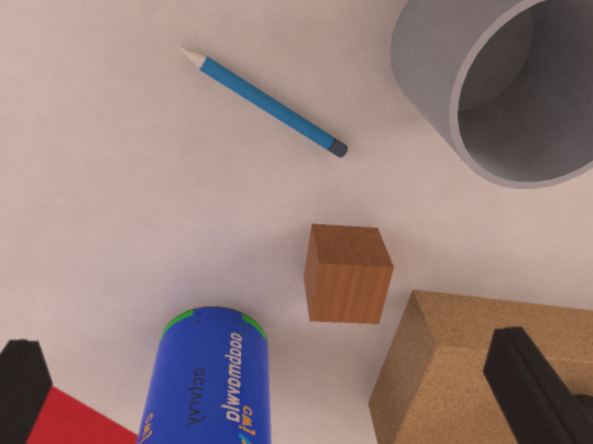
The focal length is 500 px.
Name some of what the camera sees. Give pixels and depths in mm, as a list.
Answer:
- box (451, 391): 308 mm
- mug (525, 74): 252 mm
- block (347, 274): 270 mm
- pen (266, 102): 252 mm
- can (207, 400): 259 mm

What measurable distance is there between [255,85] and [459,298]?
193 mm

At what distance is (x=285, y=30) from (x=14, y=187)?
0.17 metres

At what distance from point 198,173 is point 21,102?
96mm

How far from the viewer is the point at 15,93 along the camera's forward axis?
0.25 metres

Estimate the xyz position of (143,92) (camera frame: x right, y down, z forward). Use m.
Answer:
(-0.078, -0.066, 0.252)

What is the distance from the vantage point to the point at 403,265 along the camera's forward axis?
32.1 centimetres

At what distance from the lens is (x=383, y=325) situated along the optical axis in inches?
13.67

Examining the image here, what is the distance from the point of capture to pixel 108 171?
273 millimetres

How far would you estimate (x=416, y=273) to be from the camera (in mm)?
325

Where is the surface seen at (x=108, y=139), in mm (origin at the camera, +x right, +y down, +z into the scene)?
(-101, -44, 263)

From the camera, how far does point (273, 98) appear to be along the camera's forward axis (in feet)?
0.85

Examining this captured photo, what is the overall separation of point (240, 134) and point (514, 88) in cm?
14.3

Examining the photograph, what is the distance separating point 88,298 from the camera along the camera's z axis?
31.7 cm

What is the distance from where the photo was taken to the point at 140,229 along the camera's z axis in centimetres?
29.3
